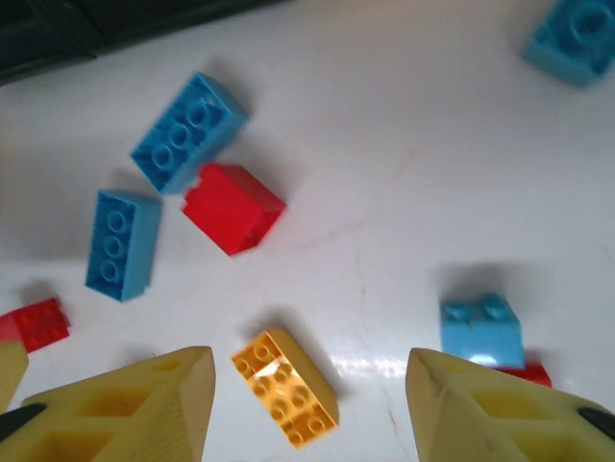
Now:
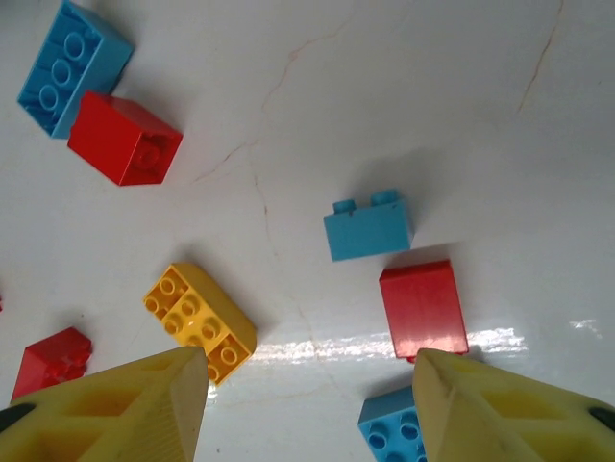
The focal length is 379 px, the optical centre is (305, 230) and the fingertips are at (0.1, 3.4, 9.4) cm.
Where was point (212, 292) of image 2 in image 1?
[300, 359]
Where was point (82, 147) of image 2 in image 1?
[197, 215]
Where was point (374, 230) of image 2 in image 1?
[491, 344]
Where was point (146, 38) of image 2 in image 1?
[262, 109]
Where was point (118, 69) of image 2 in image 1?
[230, 136]
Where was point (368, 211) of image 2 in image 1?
[487, 326]
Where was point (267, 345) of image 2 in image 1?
[349, 416]
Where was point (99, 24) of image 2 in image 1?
[224, 96]
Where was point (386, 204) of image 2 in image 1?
[507, 323]
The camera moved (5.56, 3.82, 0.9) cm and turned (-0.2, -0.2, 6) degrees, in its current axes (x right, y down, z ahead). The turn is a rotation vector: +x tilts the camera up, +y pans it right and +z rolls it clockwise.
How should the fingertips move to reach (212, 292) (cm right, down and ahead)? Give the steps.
In image 1: (300, 359)
Lens distortion: small
With the camera's turn undone = (300, 359) rotated by (0.2, 0.2, -6) degrees = (315, 357)
Parallax in x = 315 - 212 = 103 px
Pixels from centre = 315 - 305 = 10 px
Depth = (focal length * move right - pixels from centre * move ahead) / parallax = (379 * 5.56 - 10 * 0.9) / 103 = (2107.24 - 9) / 103 = 2098.24 / 103 = 20.4 cm
Right of the camera = (x - centre x) * depth / focal length = (212 - 305) * 20.4 / 379 = -5.0 cm
Down from the camera = (y - centre y) * depth / focal length = (292 - 230) * 20.4 / 379 = 3.3 cm
From the fingertips = (right, down, depth) - fingertips = (-5.0, 3.3, 20.4) - (0.1, 3.4, 9.4) = (-5.1, -0.1, 11.0) cm
Between the fingers? no
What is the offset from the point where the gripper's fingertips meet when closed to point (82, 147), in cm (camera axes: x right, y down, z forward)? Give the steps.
In image 1: (197, 215)
Lens distortion: small
With the camera's turn undone = (197, 215) rotated by (0.2, 0.2, -6) degrees = (197, 225)
Parallax in x = 197 - 82 = 115 px
Pixels from centre = 197 - 305 = -108 px
Depth = (focal length * move right - pixels from centre * move ahead) / parallax = (379 * 5.56 - (-108) * 0.9) / 115 = (2107.24 - (-97.2)) / 115 = 2204.44 / 115 = 19.2 cm
Right of the camera: about -11.5 cm
Down from the camera: about -4.3 cm
From the fingertips = (right, down, depth) - fingertips = (-11.5, -4.3, 19.2) - (0.1, 3.4, 9.4) = (-11.6, -7.7, 9.8) cm
Between the fingers? no
